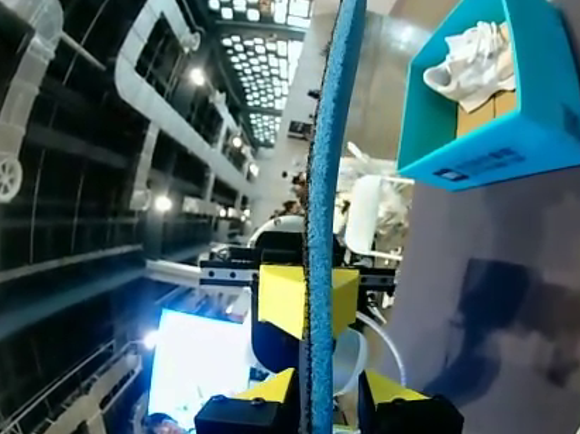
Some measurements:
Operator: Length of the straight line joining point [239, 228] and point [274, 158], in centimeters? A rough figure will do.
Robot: They're about 200 cm apart.
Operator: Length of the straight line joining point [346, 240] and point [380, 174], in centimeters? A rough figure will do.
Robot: They're about 71 cm apart.
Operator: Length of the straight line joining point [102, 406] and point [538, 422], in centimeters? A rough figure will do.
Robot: They're about 706 cm apart.
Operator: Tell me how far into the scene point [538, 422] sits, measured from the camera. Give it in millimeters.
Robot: It's 200 mm away.
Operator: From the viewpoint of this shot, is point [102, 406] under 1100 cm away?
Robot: Yes
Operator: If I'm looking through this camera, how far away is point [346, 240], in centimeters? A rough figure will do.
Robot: That's 158 cm.
